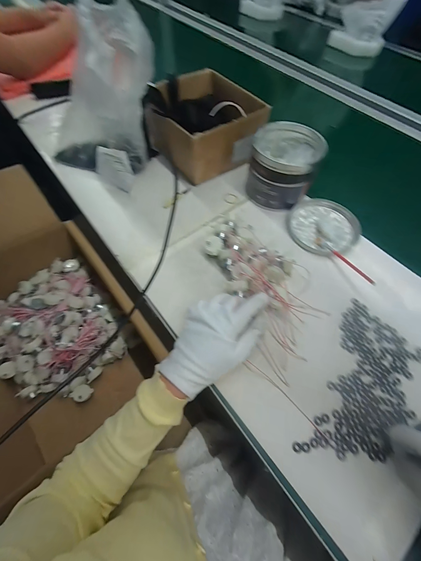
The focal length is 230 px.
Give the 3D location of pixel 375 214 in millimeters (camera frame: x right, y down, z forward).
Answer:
(1074, -429, 1528)

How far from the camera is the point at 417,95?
102.2 cm

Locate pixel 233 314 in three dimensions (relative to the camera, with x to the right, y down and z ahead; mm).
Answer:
(30, 46, 312)

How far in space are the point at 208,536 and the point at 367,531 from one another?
0.172m

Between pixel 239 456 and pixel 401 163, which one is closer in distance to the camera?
pixel 239 456

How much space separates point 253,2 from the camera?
100.6cm

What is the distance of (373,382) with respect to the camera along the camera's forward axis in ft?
1.040

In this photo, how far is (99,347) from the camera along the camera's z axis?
516 mm

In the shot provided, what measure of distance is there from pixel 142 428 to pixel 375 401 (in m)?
0.299

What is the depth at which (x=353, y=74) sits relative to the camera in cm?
100.4

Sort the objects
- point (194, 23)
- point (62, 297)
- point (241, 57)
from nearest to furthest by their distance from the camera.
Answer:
1. point (62, 297)
2. point (194, 23)
3. point (241, 57)

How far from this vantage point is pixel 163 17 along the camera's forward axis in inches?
43.55

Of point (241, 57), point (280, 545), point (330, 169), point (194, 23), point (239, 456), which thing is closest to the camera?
point (280, 545)

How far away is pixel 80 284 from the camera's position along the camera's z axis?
0.569m

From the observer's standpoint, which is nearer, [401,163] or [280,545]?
[280,545]

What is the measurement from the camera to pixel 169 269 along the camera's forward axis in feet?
1.303

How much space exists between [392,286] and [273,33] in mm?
1350

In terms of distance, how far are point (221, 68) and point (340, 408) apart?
1.721 m

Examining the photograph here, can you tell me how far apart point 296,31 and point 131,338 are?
157.2 centimetres

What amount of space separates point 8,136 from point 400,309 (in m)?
1.242

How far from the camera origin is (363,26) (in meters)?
0.803

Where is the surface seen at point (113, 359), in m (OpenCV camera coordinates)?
(-0.221, 0.180, 0.533)
